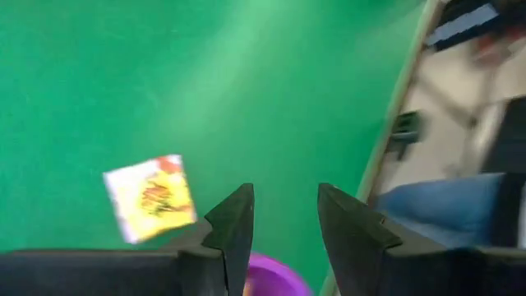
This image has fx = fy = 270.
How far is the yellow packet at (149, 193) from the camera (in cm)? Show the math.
Actual size ~ 8.6 cm
Edge pixels: (140, 163), (161, 233)
Apparent size = sqrt((161 - 140)**2 + (233 - 163)**2) = 73 px
Depth = focal length * actual size / apparent size = 270 * 8.6 / 73 = 31.8 cm
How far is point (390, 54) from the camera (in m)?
0.48
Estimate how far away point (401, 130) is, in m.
0.44
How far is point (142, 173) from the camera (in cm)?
30.9
